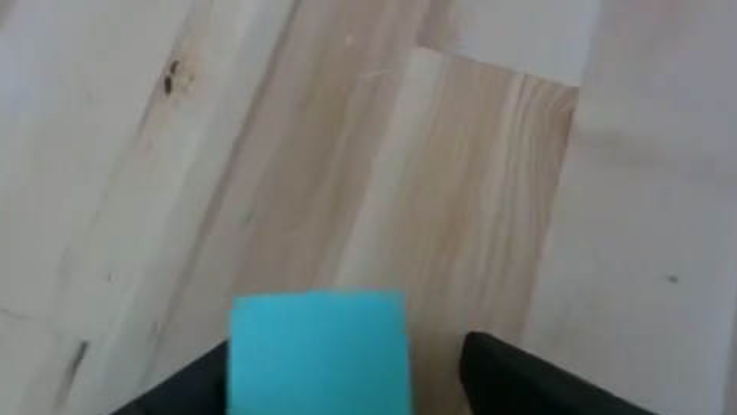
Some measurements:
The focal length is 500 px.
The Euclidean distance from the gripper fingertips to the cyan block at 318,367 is 32 mm.
